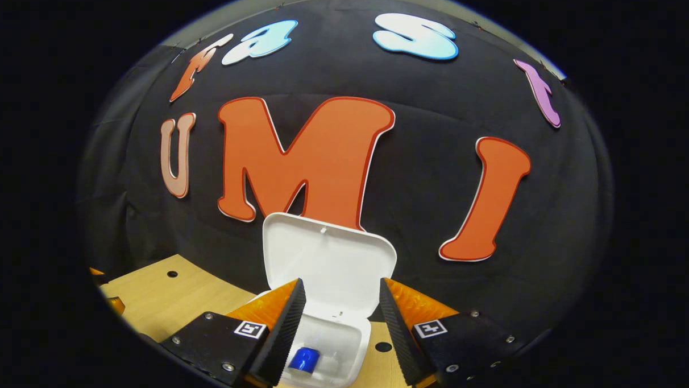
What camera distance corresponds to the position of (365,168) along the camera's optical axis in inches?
11.65

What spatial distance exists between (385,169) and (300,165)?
146 mm

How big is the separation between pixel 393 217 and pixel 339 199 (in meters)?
0.105

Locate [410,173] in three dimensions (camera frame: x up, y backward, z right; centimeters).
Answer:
(4.1, -29.3, 11.1)

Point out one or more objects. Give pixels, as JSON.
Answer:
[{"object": "blue pop can", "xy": [304, 359]}, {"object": "wooden tabletop", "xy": [163, 300]}, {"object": "white desktop garbage bin", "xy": [339, 374]}]

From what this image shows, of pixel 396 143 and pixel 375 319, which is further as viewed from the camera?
pixel 375 319

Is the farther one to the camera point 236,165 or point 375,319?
point 375,319

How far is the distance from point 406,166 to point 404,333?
0.897ft

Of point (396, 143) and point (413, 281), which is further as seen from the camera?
point (413, 281)

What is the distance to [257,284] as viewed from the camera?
46.9 cm

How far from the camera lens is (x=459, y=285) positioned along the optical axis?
13.52 inches

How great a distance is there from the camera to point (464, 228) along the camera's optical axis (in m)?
0.300

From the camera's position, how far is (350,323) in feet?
0.754

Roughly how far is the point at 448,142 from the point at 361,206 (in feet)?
0.662

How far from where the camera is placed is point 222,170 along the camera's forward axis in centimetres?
34.4

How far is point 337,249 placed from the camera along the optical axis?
222 millimetres

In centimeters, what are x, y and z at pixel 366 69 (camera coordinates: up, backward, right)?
(25.0, -24.7, 4.1)

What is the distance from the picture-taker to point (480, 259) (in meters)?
0.312
